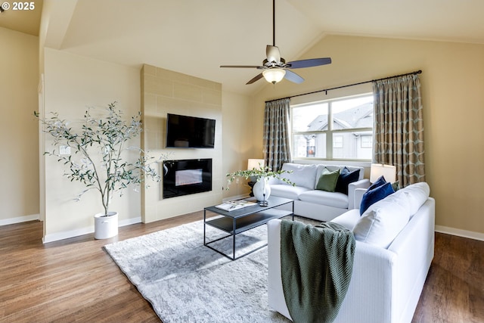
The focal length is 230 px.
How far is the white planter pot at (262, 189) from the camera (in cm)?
315.8
